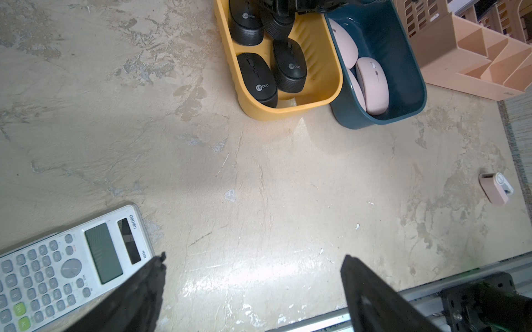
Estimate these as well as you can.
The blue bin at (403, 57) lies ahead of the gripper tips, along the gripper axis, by 32.2 centimeters.
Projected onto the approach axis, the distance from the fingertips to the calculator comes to 7.2 centimeters.
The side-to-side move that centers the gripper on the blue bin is 26.6 centimeters to the right.
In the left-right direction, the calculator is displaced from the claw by 20.1 centimeters to the left.
